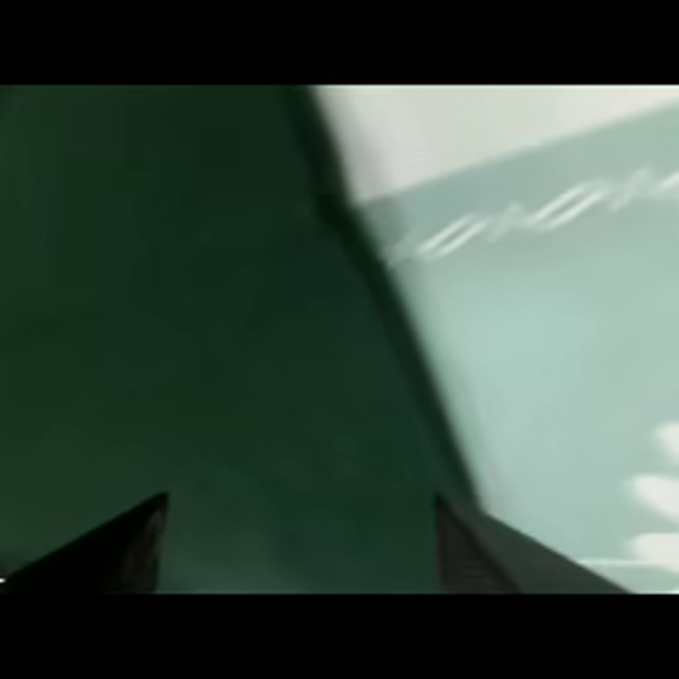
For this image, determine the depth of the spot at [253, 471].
309mm

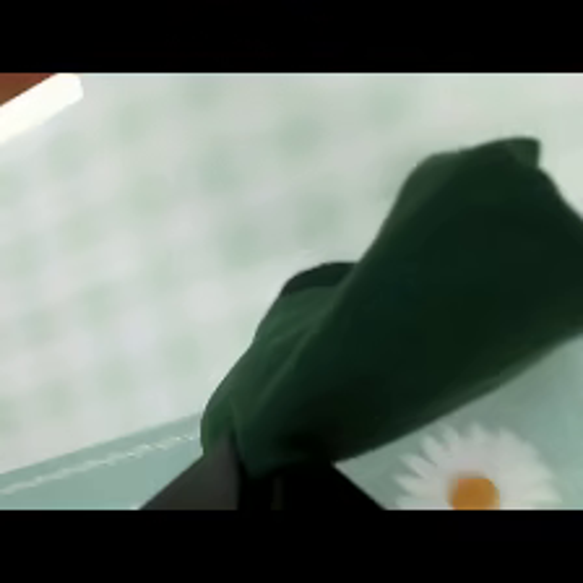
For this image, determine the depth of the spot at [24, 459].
668mm

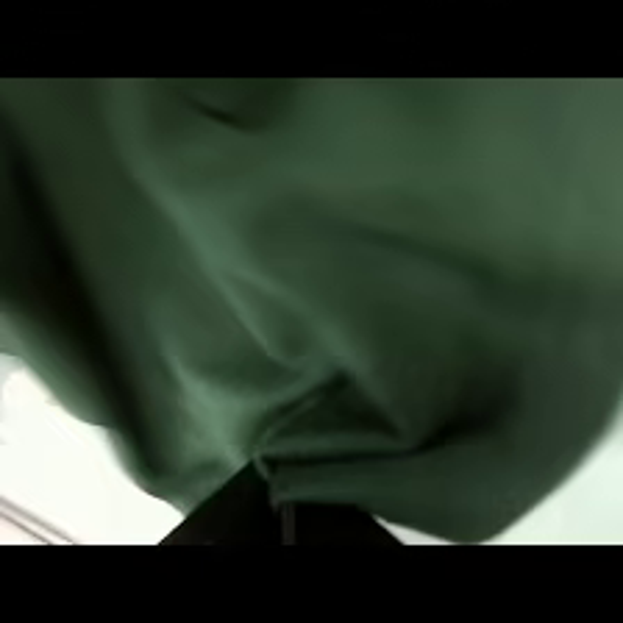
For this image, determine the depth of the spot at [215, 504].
152mm

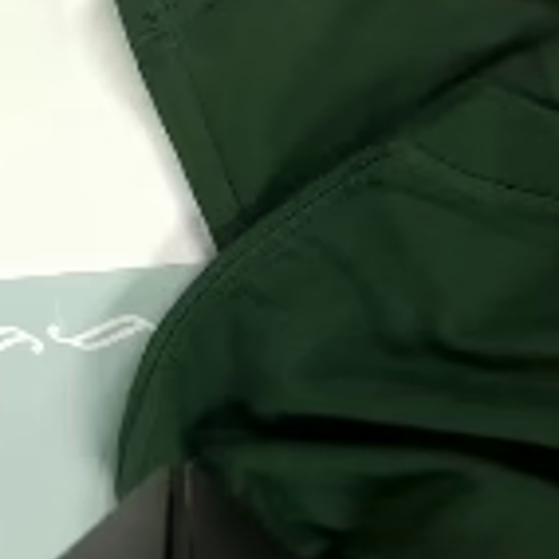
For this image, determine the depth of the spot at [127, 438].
276mm

